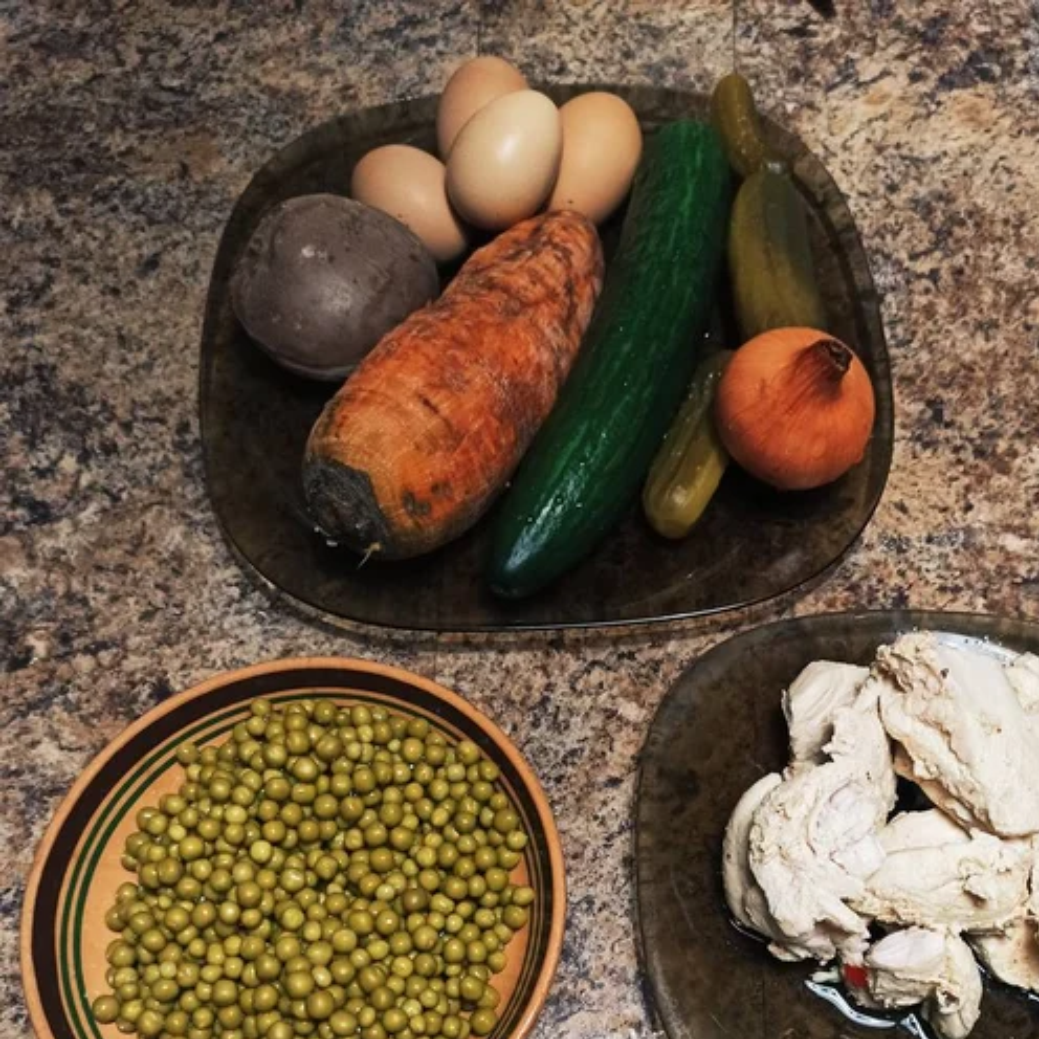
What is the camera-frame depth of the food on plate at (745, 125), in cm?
63.1
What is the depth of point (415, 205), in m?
0.593
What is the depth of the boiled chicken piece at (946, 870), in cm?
48.2
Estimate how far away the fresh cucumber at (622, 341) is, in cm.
56.9
